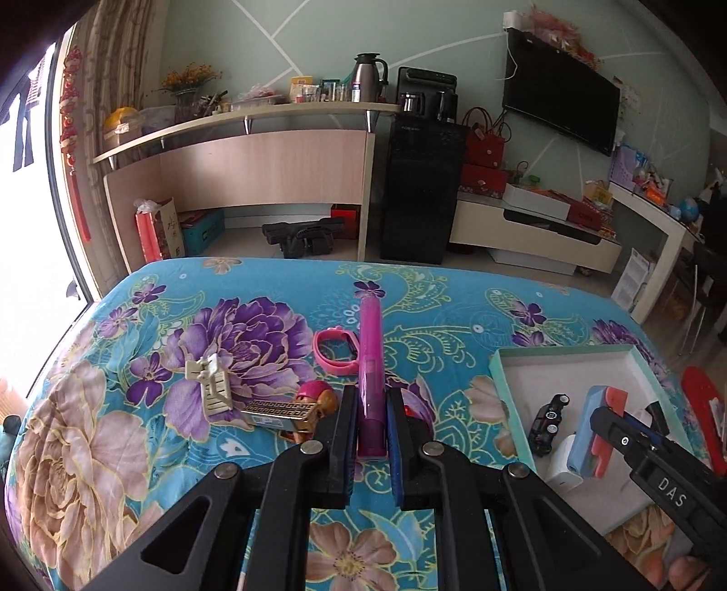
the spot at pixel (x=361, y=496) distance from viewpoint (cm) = 19.0
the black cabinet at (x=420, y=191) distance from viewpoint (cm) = 114.3
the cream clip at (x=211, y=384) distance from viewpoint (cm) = 22.3
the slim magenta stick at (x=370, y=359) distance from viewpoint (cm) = 12.8
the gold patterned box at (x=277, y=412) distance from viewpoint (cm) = 21.1
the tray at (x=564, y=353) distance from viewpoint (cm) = 29.7
